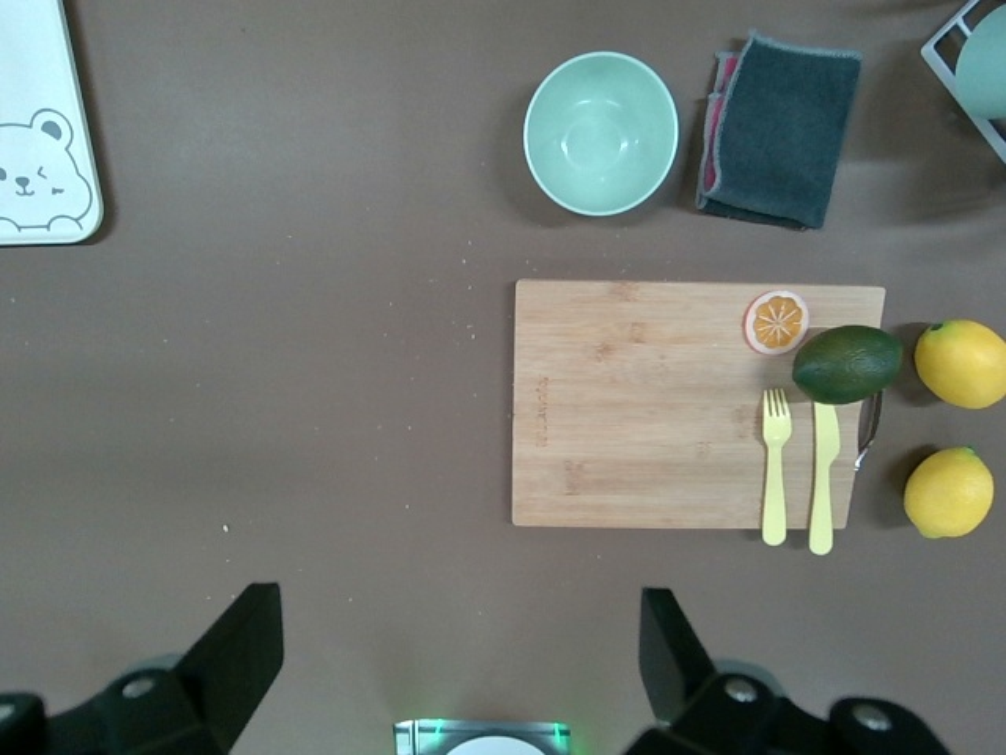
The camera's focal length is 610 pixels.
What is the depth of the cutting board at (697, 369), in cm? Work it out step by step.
Physical span ≈ 23.5 cm
Edge pixels: (695, 527), (699, 284)
Span in pixels = sqrt((699 - 695)^2 + (527 - 284)^2) = 243 px
Depth = focal length * physical span / span in pixels = 610 * 23.5 / 243 = 59.0 cm
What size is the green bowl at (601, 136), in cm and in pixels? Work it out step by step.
Physical span ≈ 12.1 cm
Edge pixels: (600, 52), (600, 216)
Span in pixels = 216 - 52 = 164 px
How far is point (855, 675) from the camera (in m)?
0.647
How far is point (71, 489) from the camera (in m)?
0.608
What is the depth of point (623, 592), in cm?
62.6
